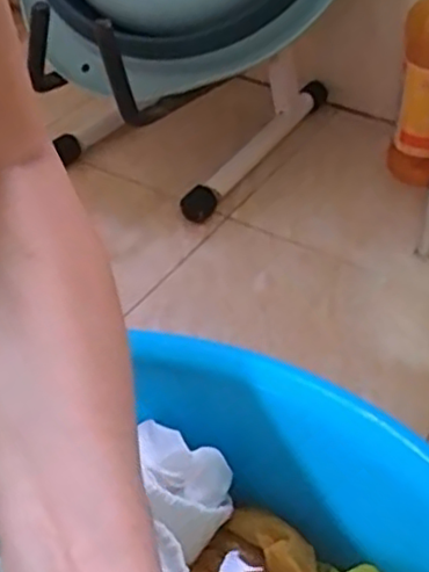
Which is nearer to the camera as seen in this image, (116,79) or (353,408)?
(353,408)

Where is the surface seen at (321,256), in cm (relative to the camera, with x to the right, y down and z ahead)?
(10.9, -2.9, 72.8)

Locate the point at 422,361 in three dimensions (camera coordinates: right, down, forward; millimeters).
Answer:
(183, 66, 622)

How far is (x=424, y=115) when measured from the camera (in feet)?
2.444

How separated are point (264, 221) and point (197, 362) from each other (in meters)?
0.391

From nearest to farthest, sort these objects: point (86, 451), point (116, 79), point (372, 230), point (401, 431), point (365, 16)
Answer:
point (86, 451)
point (401, 431)
point (116, 79)
point (372, 230)
point (365, 16)

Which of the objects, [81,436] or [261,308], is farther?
[261,308]

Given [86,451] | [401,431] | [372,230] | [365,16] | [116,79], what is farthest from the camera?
[365,16]

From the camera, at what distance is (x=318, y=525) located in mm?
400

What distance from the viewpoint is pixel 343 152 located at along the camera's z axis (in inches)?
33.85

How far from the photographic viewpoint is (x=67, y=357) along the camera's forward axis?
0.923 feet

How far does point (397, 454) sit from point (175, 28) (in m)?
0.495

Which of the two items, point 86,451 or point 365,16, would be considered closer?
point 86,451

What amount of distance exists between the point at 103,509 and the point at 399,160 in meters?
0.656

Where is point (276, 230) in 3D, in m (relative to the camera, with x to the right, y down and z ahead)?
(0.066, -0.059, 0.768)

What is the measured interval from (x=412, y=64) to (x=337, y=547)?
514 mm

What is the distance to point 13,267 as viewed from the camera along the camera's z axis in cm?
29.5

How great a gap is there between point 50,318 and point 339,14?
69.6cm

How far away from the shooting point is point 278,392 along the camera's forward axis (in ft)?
1.299

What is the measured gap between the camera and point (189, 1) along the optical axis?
70.1 cm

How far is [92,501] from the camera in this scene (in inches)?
10.31

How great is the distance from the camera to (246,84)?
3.241 ft

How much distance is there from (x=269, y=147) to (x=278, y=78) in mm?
81
